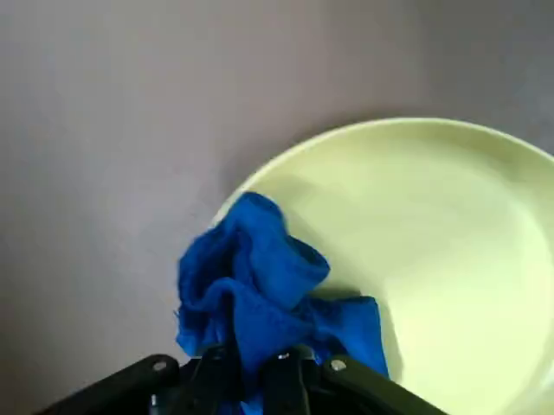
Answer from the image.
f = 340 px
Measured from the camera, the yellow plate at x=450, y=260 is 15.3 cm away.
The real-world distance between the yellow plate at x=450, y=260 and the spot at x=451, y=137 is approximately 5.7 cm.
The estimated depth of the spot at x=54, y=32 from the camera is 14.7 cm.
